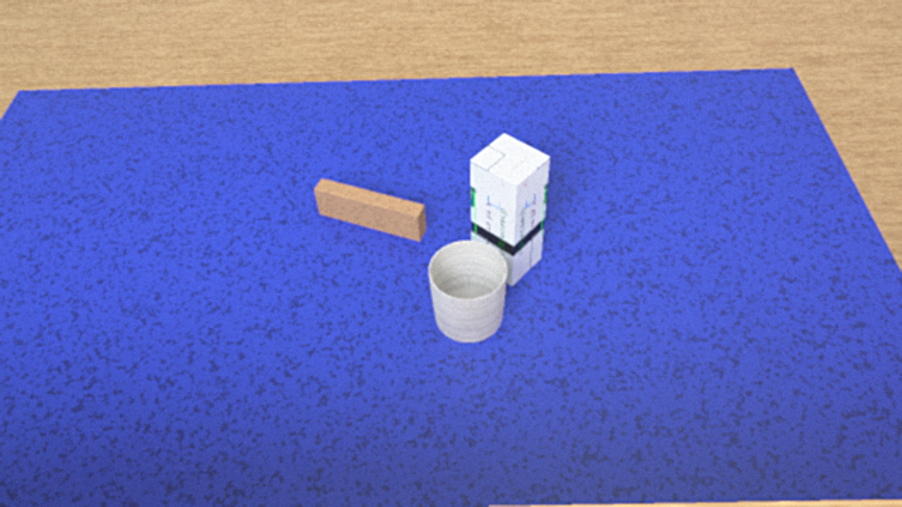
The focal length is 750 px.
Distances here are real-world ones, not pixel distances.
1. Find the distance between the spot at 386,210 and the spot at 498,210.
roughly 16.4cm
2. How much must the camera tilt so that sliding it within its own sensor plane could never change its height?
roughly 42°
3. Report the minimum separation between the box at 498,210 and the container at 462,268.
roughly 2.2cm
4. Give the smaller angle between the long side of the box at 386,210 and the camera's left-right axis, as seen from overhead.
roughly 22°
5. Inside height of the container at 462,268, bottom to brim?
roughly 7.7cm
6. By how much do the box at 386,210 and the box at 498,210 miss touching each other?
roughly 7.1cm
